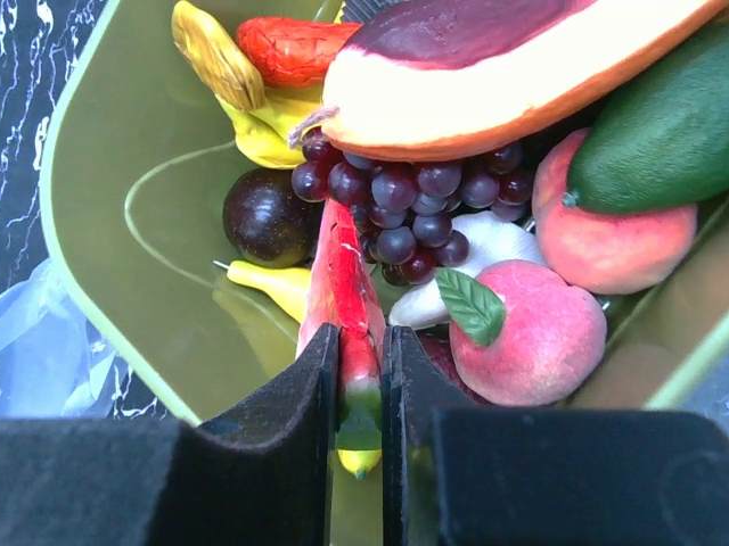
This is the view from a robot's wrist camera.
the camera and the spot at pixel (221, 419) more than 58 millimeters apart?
yep
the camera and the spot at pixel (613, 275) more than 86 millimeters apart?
yep
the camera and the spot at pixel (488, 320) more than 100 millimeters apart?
yep
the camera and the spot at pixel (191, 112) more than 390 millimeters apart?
nope
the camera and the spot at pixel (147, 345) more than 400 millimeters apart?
nope
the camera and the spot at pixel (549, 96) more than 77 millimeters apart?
yep
